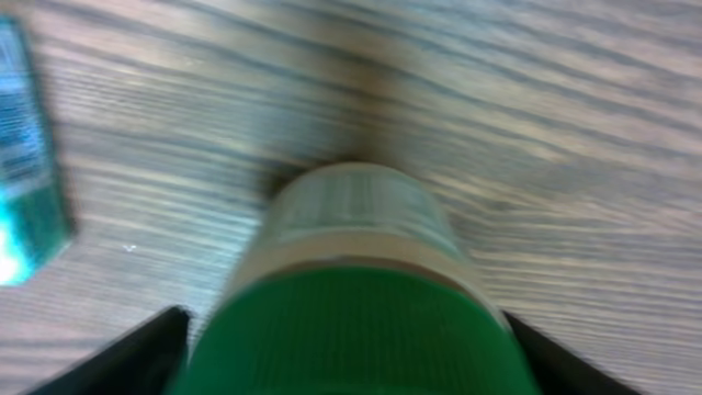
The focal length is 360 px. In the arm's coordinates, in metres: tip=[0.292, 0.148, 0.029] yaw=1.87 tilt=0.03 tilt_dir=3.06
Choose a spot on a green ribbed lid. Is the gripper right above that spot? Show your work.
Green ribbed lid: pixel (335, 329)
Spot straight below the gripper: (346, 252)
Offset right in the picture ≈ -0.002 m
Offset up in the picture ≈ 0.029 m (as if seen from straight overhead; perspective puts the point's pixel below the landing spot)
Picture right, in the arm's axes = (cos(yaw), sin(yaw)) = (cos(1.87), sin(1.87)) = (-0.295, 0.956)
Picture up, in the arm's axes = (-sin(yaw), cos(yaw)) = (-0.956, -0.295)
Move = offset right · picture right + offset up · picture up = -0.002 · (-0.295, 0.956) + 0.029 · (-0.956, -0.295) = (-0.027, -0.010) m
New position = tip + move = (0.292, 0.148) + (-0.027, -0.010) = (0.265, 0.138) m
Length of the move = √((-0.027)² + (-0.010)²) = 0.029 m
Lined up (within 0.02 m)? 0.029 ≥ 0.02, so no
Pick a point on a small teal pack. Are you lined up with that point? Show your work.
Small teal pack: pixel (35, 226)
Spot straight below the gripper: (346, 252)
Offset right in the picture ≈ -0.098 m
Offset up in the picture ≈ 0.018 m
Picture right, in the arm's axes = (cos(yaw), sin(yaw)) = (cos(1.87), sin(1.87)) = (-0.295, 0.956)
Picture up, in the arm's axes = (-sin(yaw), cos(yaw)) = (-0.956, -0.295)
Move = offset right · picture right + offset up · picture up = -0.098 · (-0.295, 0.956) + 0.018 · (-0.956, -0.295) = (0.012, -0.099) m
New position = tip + move = (0.292, 0.148) + (0.012, -0.099) = (0.304, 0.049) m
Length of the move = √(0.012² + (-0.099)²) = 0.100 m
Lined up (within 0.02 m)? 0.100 ≥ 0.02, so no
